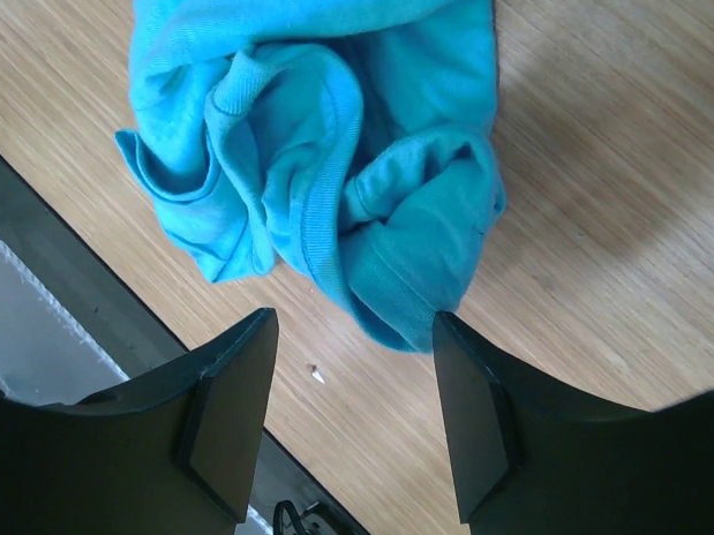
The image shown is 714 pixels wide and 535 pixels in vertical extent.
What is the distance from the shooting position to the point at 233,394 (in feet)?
0.325

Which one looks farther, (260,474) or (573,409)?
(260,474)

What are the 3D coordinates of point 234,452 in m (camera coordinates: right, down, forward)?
(-0.027, 0.042, 0.101)

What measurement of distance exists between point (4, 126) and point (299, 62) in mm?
337

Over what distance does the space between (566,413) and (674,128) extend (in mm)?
118

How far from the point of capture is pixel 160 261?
0.319 meters

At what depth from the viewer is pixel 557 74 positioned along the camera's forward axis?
0.480 ft

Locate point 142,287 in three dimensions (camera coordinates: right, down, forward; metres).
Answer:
(-0.167, 0.016, 0.351)

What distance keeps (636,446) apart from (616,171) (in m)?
0.130

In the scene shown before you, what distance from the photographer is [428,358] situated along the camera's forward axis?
0.229 m

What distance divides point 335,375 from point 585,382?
5.50 inches

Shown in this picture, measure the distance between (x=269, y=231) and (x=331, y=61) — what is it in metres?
0.070

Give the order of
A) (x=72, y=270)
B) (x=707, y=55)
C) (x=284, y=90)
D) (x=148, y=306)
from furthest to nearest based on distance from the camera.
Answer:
(x=72, y=270)
(x=148, y=306)
(x=284, y=90)
(x=707, y=55)

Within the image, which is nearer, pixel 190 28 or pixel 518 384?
pixel 518 384

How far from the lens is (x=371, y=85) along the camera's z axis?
0.546 ft

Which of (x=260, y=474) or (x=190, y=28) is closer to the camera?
(x=190, y=28)

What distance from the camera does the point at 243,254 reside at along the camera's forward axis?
259 millimetres

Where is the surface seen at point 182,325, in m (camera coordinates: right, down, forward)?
(-0.132, 0.044, 0.343)

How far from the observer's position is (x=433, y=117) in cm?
16.0

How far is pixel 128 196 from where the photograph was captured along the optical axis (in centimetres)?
30.6

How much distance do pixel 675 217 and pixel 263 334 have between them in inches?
5.42

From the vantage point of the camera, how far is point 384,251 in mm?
156

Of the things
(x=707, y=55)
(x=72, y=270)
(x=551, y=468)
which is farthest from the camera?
(x=72, y=270)
